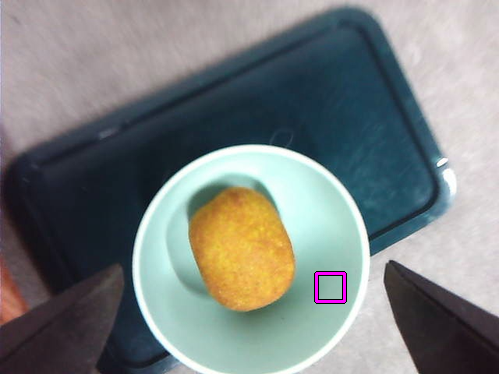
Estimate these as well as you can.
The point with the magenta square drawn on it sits ten centimetres from the gripper's fingertips.
